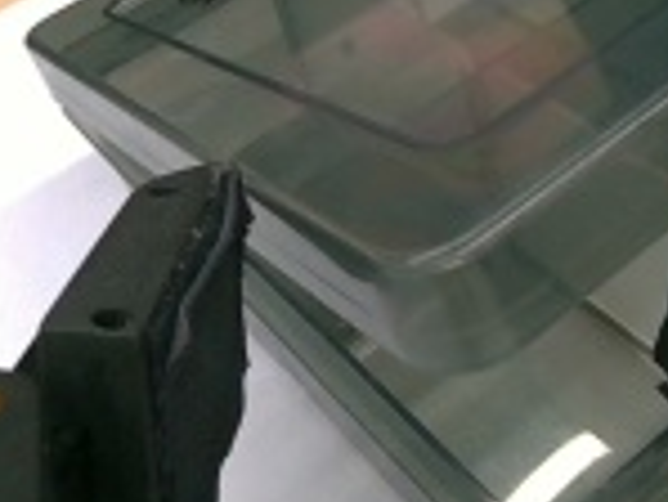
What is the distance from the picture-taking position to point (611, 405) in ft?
0.51

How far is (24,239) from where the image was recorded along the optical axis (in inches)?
8.53

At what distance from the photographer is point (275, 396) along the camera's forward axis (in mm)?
173

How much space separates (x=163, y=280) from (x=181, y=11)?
0.12 m

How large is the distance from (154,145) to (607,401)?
85mm

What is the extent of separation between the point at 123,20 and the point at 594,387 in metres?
0.11

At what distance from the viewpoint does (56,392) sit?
0.08 metres

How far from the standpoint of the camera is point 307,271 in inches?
4.81

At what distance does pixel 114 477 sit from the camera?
7.9cm

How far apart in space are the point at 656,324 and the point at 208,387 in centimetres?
9.6

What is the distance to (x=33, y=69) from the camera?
0.26 m

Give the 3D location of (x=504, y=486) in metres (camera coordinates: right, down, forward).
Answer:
(0.027, 0.036, 0.150)

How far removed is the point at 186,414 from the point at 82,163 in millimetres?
156

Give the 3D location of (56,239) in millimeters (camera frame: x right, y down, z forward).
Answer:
(-60, -2, 214)

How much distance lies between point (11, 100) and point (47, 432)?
0.20 metres

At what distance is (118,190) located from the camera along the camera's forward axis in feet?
0.73

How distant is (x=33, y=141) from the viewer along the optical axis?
0.787 ft

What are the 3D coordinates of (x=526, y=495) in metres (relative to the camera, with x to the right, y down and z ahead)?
(0.030, 0.037, 0.148)
